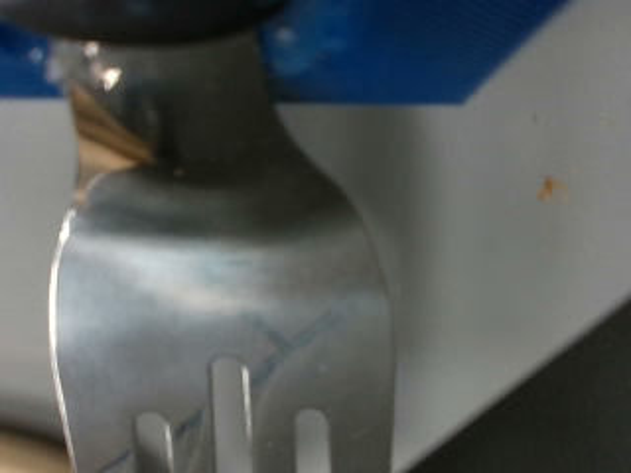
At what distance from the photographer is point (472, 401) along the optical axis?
0.156 meters

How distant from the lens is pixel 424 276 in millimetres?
137

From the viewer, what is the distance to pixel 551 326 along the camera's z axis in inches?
5.85

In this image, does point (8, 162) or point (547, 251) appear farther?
point (547, 251)

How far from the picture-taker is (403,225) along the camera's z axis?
0.131 metres

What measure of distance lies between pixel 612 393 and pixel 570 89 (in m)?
0.223

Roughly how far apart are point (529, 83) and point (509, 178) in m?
0.020

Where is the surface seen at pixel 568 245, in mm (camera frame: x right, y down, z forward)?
(56, 3, 139)

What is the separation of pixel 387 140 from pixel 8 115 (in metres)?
0.071

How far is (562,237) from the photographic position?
0.453 ft

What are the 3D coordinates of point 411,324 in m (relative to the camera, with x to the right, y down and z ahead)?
(0.020, 0.021, 0.142)

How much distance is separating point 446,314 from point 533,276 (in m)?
0.022

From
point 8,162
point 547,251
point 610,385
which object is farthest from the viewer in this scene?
point 610,385

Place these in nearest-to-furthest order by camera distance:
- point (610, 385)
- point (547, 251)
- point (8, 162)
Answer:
point (8, 162)
point (547, 251)
point (610, 385)

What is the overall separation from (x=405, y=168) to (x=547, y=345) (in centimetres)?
6.3

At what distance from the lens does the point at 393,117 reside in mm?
121

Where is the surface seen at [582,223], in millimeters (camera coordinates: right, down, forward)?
(58, -2, 137)

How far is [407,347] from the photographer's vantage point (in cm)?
14.5

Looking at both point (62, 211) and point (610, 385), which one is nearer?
point (62, 211)

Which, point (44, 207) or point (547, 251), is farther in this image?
point (547, 251)

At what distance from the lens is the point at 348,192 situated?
126mm

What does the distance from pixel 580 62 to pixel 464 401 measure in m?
0.086

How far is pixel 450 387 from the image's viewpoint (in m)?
0.153
